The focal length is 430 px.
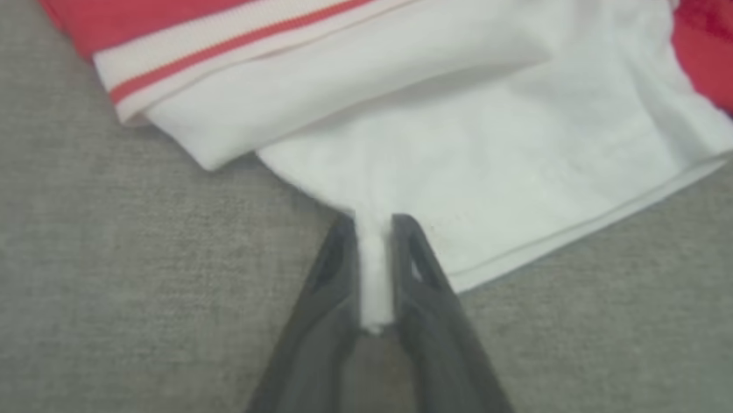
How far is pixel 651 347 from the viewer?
3.61 inches

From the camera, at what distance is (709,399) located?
89mm

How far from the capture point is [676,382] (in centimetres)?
8.9

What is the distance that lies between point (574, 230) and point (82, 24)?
12.4cm

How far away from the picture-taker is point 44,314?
8.6cm

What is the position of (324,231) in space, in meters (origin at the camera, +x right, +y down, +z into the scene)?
(-0.009, 0.005, 0.095)

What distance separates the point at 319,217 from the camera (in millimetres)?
96

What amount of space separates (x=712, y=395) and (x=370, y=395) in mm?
71

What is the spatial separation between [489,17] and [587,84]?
29 mm

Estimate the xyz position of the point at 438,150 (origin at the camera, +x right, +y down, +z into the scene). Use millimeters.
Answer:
(17, -13, 101)

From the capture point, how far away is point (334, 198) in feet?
0.309

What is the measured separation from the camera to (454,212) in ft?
0.317

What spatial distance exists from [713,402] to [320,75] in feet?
0.353

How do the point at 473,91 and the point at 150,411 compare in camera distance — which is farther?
the point at 473,91

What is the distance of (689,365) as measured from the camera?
0.298ft

